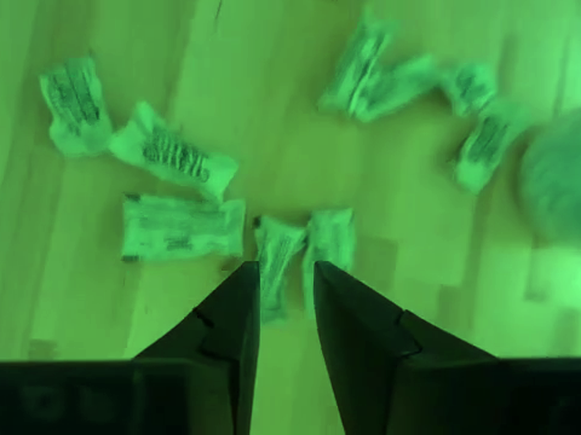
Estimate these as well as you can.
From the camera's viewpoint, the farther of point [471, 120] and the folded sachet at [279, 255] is point [471, 120].
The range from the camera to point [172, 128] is 19 cm.
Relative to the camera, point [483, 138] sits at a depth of 23 cm.
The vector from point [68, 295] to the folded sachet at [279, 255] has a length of 10 cm.
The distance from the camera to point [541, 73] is 25 cm.
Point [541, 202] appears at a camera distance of 23 cm.
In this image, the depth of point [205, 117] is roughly 20 cm.
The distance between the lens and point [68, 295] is 18 cm.
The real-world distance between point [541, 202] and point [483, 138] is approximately 5 cm.
